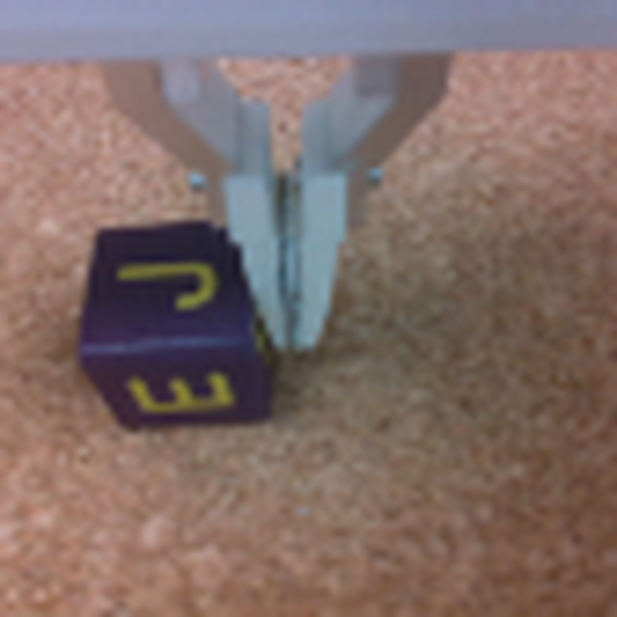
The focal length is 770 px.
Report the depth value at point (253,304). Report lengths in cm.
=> It's roughly 19.8 centimetres from the lens.
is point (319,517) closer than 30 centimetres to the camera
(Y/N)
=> Y
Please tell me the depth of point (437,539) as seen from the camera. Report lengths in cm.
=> About 16.4 centimetres from the camera.
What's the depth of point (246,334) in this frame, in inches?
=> It's roughly 6.3 inches from the lens.
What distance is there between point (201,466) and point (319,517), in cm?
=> Straight line: 3.0 centimetres.
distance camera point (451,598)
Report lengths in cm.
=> 15.7 centimetres or so.
